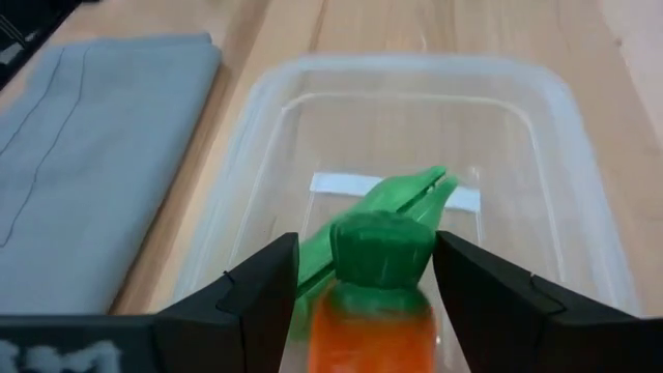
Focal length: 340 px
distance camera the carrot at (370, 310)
Approx. 9.7cm
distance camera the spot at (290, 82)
Approx. 22.0cm
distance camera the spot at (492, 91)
Approx. 19.6cm
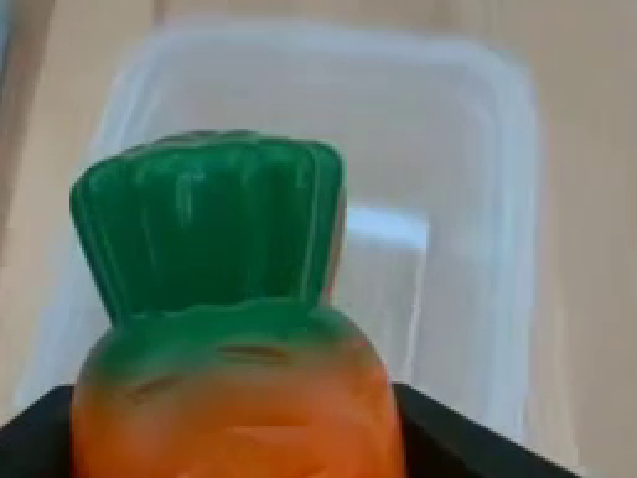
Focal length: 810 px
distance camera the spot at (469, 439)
Approx. 8.9cm
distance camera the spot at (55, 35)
Approx. 31.5cm
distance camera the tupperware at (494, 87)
Approx. 24.7cm
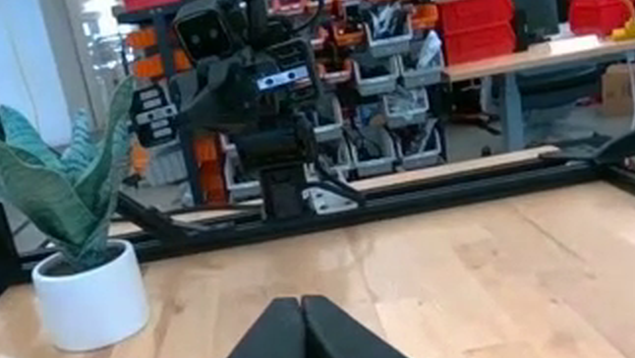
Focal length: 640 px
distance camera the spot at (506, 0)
Approx. 243.0cm
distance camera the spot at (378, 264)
Approx. 63.9cm
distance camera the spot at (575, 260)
Approx. 57.9cm
